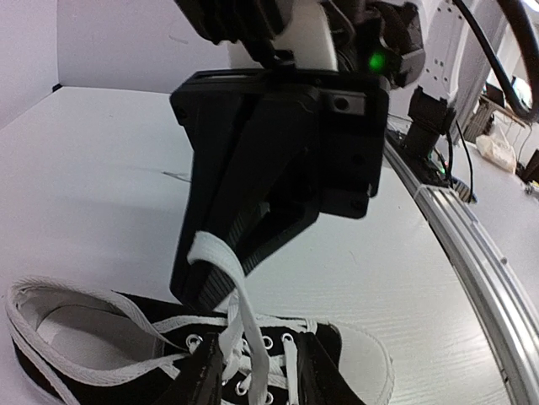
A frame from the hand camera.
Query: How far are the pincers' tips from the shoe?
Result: 11.6cm
